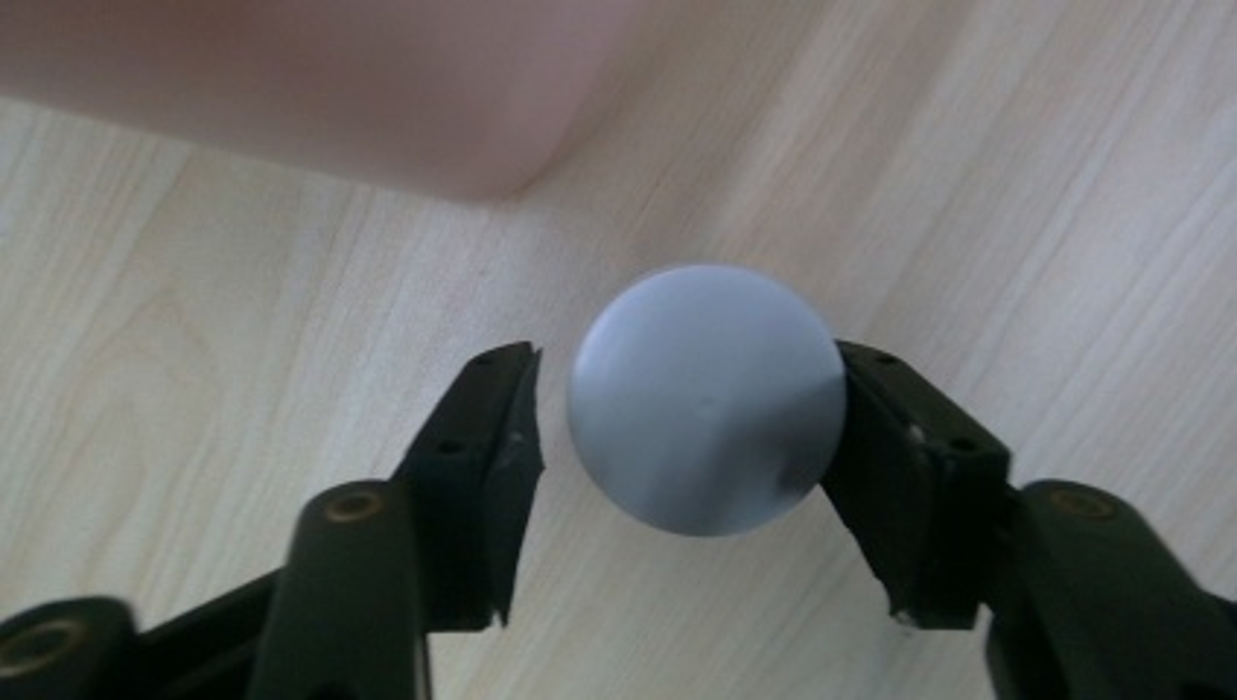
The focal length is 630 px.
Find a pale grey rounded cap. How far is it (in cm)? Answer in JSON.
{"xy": [707, 395], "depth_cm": 8.9}
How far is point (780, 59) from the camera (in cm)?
13.6
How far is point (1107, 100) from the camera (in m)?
0.14
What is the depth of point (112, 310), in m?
0.15
